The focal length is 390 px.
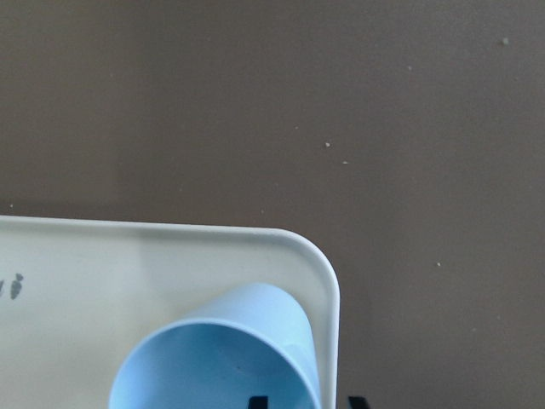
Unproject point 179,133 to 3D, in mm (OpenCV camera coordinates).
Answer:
(-52, -39, 219)

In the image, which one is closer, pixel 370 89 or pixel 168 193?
pixel 370 89

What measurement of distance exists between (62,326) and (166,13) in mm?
194

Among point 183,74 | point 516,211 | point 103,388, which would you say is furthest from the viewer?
point 103,388

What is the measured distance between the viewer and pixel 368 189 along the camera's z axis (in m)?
0.204

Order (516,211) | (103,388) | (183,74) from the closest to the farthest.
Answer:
(516,211)
(183,74)
(103,388)

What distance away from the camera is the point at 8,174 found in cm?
23.9

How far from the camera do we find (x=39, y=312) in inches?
9.52

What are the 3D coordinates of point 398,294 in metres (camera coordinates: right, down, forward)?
(0.065, 0.047, 0.205)

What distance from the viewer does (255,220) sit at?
0.706ft

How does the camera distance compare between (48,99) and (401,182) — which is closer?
(401,182)

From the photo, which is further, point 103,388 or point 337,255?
point 103,388

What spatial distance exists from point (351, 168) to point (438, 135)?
0.045 m

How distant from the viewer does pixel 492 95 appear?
0.190 meters

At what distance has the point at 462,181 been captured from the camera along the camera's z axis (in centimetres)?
19.6

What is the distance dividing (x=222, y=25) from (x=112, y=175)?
10.4cm

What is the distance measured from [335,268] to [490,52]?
0.430 feet

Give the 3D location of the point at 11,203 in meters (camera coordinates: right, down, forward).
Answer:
(-0.160, 0.000, 0.240)

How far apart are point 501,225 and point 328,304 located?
9.5 cm

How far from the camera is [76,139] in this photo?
23.0 cm

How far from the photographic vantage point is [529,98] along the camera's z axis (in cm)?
18.8

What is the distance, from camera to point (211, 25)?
211mm

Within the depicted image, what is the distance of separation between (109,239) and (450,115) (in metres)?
0.197
